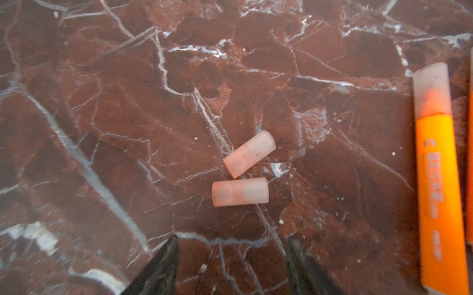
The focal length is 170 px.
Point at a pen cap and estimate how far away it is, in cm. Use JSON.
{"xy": [242, 192], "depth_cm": 10.7}
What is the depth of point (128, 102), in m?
0.146
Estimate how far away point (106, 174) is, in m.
0.132
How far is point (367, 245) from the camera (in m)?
0.102
